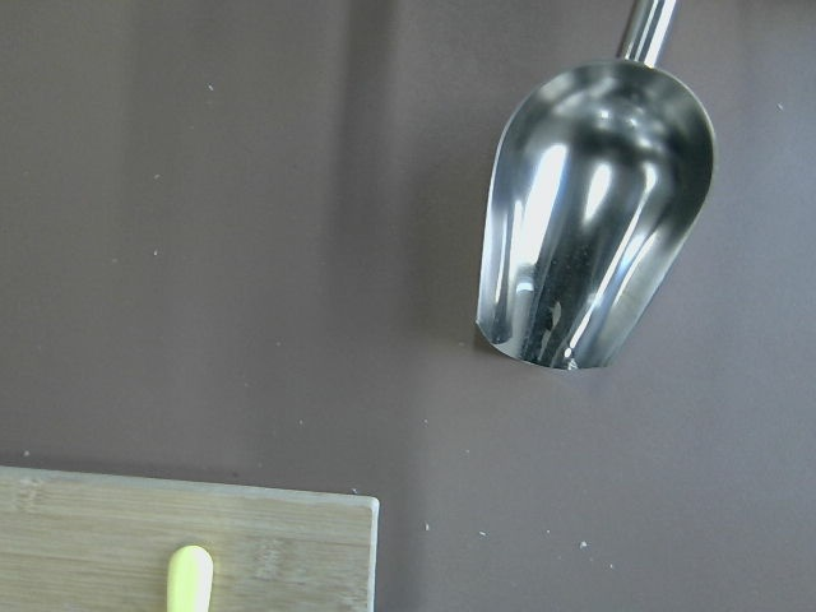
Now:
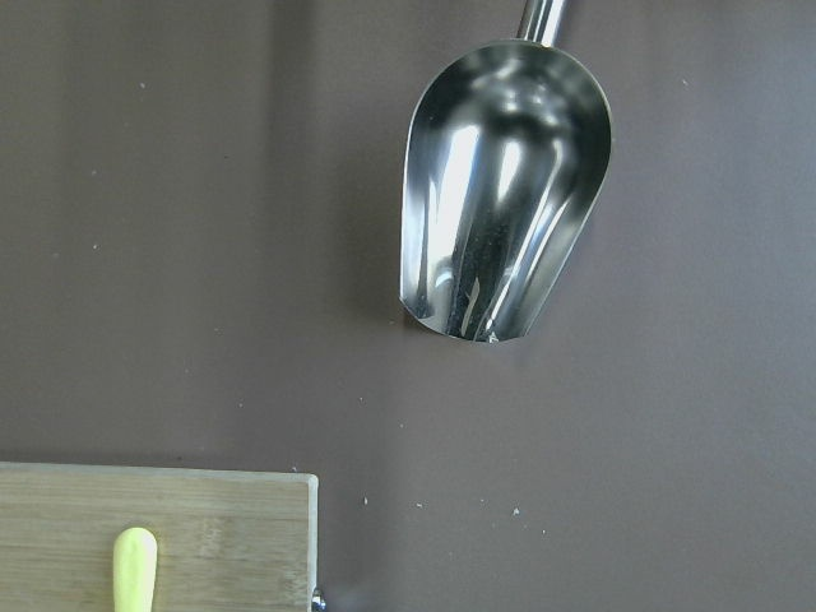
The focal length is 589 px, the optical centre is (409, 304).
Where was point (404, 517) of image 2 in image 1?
[467, 545]
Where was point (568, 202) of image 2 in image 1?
[659, 229]
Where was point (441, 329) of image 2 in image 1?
[516, 354]
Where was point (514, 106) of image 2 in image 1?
[607, 126]
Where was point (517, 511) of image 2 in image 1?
[584, 544]
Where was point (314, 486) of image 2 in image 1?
[375, 510]
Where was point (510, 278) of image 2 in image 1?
[593, 305]
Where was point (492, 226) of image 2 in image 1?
[577, 249]
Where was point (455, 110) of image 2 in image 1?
[545, 128]
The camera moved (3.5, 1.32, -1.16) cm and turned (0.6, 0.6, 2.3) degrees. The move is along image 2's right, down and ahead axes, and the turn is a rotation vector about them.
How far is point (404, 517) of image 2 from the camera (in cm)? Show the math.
Match in image 1: (467, 545)
Lens distortion: small
Corrected for the turn = (467, 545) rotated by (-0.6, -0.6, -2.3) degrees = (471, 550)
Shift in x = 471 - 404 = 67 px
Pixels from centre = 471 - 409 = 62 px
Depth = (focal length * move right - pixels from centre * move ahead) / shift = (589 * 3.5 - 62 * (-1.16)) / 67 = (2061.5 - (-71.92)) / 67 = 2133.42 / 67 = 31.8 cm
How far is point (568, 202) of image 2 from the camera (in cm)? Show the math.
Match in image 1: (659, 229)
Lens distortion: small
Corrected for the turn = (659, 229) rotated by (-0.6, -0.6, -2.3) degrees = (648, 226)
Shift in x = 648 - 568 = 80 px
Pixels from centre = 648 - 409 = 239 px
Depth = (focal length * move right - pixels from centre * move ahead) / shift = (589 * 3.5 - 239 * (-1.16)) / 80 = (2061.5 - (-277.24)) / 80 = 2338.74 / 80 = 29.2 cm
